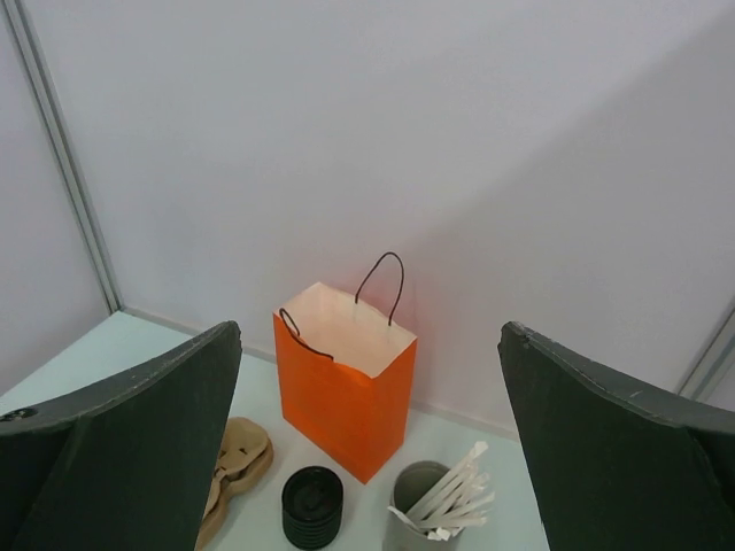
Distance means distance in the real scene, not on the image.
Point [677, 47] and point [688, 238] sit about 9.4 inches from each other.
Weighing point [681, 99] against point [480, 235] for camera distance, the nearer is point [681, 99].
Point [582, 68] sits 20.9 inches from the camera.
